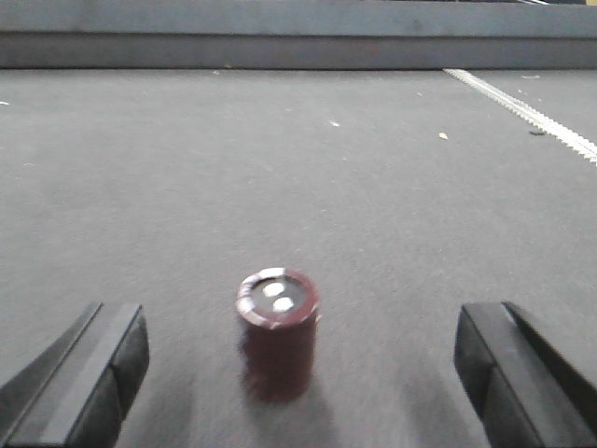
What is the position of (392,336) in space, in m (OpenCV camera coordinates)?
(0.041, 0.055, 0.199)

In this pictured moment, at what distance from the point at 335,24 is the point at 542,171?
13.38 inches

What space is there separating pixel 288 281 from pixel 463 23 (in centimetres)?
57.4

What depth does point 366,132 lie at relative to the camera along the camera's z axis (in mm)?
420

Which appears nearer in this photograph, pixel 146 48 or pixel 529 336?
pixel 529 336

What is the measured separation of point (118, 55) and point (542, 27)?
563 mm

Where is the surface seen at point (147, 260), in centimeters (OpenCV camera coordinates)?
(-7.7, 2.7, 23.5)

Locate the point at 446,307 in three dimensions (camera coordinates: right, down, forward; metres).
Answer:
(0.071, 0.047, 0.220)

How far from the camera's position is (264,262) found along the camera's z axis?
0.785 ft

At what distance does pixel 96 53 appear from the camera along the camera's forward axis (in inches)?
22.84

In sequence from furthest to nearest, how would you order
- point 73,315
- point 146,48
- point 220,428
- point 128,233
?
1. point 146,48
2. point 128,233
3. point 73,315
4. point 220,428

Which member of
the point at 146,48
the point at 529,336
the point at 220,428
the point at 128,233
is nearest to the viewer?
the point at 529,336

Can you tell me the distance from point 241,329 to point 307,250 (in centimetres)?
9.9

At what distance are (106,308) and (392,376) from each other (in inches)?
4.52

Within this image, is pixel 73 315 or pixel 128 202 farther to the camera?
pixel 128 202

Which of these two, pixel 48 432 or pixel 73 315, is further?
pixel 73 315

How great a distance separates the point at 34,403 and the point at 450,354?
0.161 metres

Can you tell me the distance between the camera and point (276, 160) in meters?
0.356

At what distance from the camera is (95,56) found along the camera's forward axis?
0.584 metres

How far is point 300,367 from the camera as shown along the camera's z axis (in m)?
0.163

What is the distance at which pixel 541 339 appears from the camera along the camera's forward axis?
0.090 meters

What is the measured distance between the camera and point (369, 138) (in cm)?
40.7

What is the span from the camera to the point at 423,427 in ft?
0.527
